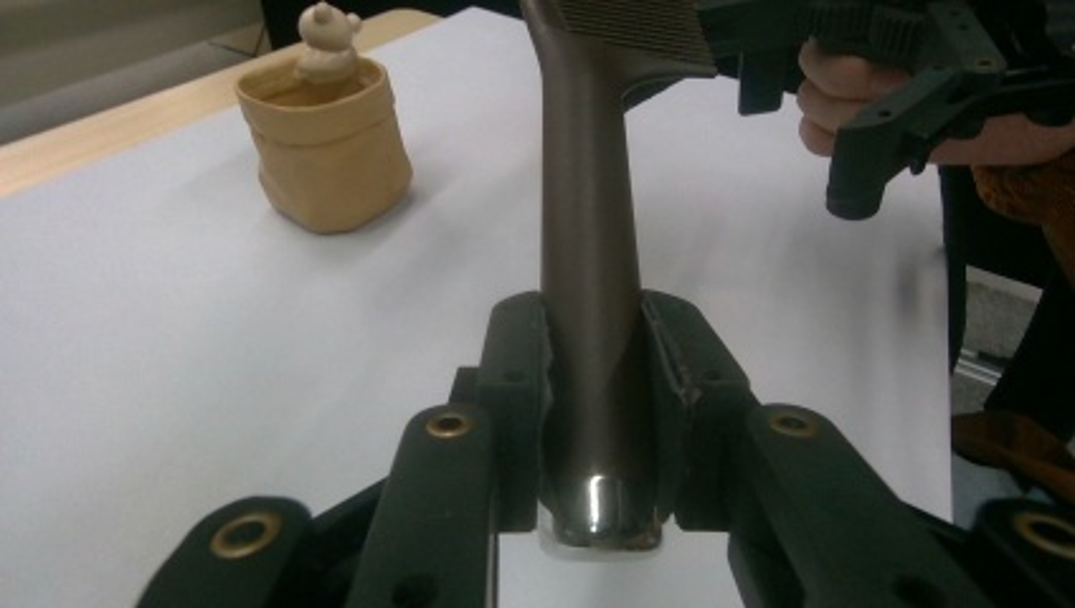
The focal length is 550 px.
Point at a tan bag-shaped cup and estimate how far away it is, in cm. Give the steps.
Pixel: (333, 171)
Endpoints: (312, 85), (351, 229)
Span in the image = sqrt((351 - 312)^2 + (229 - 85)^2) = 149 px
Real span ≈ 8.3 cm
Depth = focal length * real span / span in the image = 550 * 8.3 / 149 = 30.6 cm
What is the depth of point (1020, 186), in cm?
26.8
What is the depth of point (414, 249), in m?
0.312
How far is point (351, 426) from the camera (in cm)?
22.9
